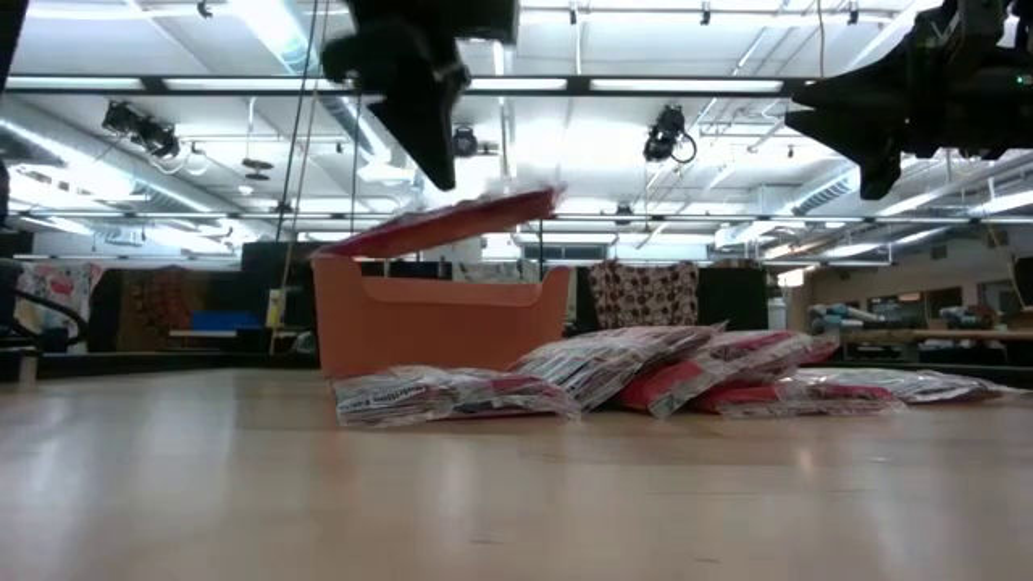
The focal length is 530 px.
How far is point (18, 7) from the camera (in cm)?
39.3
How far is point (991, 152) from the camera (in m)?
0.38
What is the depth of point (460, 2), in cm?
33.2
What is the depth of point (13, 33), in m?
0.39
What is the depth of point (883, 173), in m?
0.45
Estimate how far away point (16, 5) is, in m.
0.39
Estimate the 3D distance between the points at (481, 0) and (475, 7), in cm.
0.6
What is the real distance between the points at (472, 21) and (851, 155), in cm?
31.6
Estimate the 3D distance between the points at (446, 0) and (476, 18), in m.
0.02
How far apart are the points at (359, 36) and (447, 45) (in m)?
0.11
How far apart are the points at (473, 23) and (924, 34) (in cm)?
34.6
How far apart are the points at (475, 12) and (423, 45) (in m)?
0.07
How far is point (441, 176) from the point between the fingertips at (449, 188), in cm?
1.2
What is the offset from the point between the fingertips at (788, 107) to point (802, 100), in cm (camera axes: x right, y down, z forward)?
0.0, 0.3, -2.2
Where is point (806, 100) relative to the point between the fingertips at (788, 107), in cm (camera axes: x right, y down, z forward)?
0.1, 0.3, -2.3
